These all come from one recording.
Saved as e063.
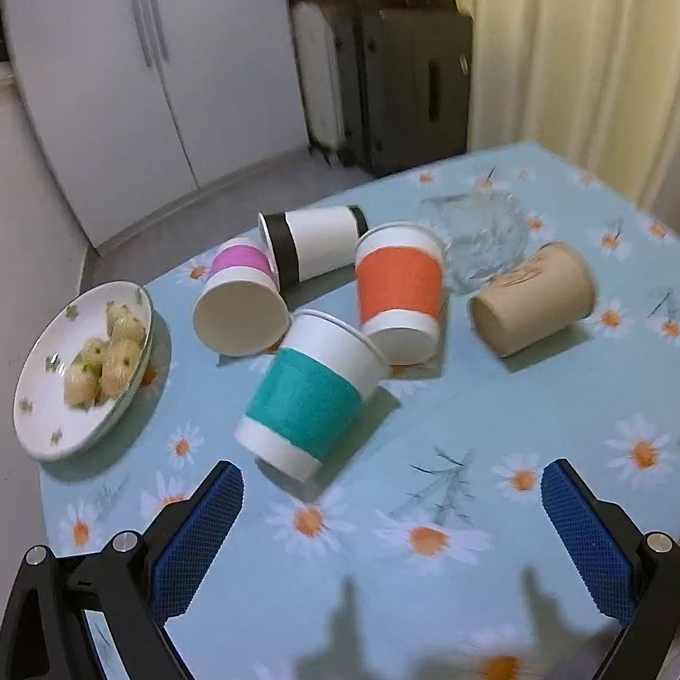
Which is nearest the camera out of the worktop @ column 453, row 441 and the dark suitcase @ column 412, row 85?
The worktop is closer to the camera.

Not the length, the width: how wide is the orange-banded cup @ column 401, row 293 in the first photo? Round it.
About 6cm.

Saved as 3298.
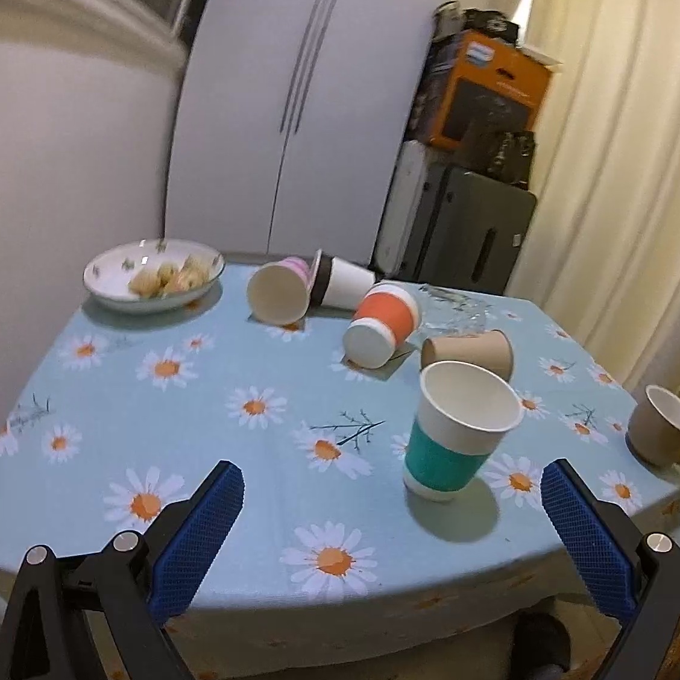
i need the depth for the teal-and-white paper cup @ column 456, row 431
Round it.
Maybe 23cm.

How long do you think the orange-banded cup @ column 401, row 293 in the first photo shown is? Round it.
That's around 11cm.

